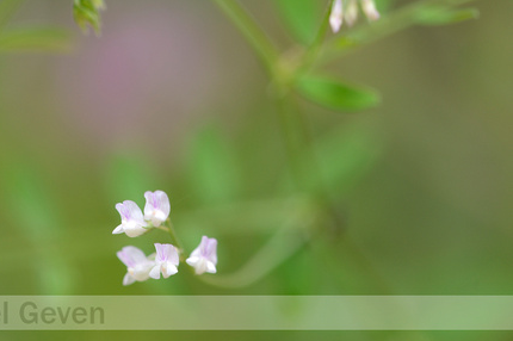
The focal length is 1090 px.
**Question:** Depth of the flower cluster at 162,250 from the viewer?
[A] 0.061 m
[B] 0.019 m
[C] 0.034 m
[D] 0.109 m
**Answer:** [D]

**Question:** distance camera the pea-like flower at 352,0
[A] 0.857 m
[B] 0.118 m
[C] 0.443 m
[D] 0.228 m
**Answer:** [B]

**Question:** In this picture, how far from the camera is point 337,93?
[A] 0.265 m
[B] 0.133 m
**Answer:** [B]

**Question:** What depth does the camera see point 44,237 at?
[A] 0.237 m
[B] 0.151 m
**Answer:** [B]

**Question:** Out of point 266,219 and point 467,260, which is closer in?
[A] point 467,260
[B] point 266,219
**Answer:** [B]

